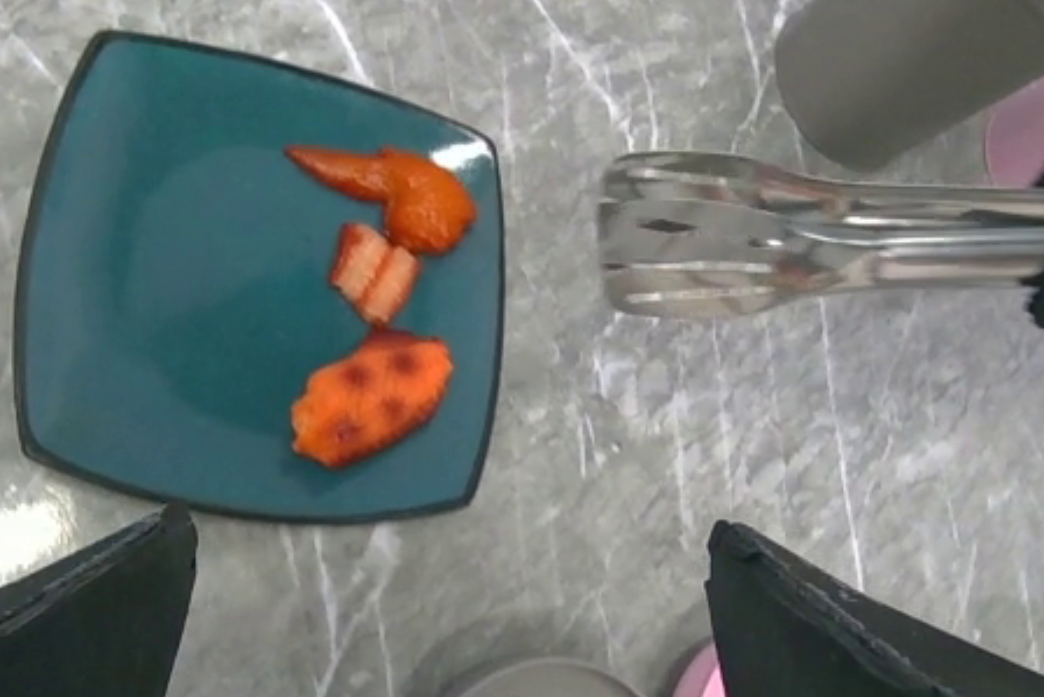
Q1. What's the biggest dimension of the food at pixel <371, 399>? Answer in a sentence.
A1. I'd say 7.5 centimetres.

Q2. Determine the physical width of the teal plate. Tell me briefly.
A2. Around 18.8 centimetres, I'd say.

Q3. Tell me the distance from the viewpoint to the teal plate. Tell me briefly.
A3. Depth: 34.7 centimetres.

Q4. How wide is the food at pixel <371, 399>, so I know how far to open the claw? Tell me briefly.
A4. Just about 3.7 centimetres.

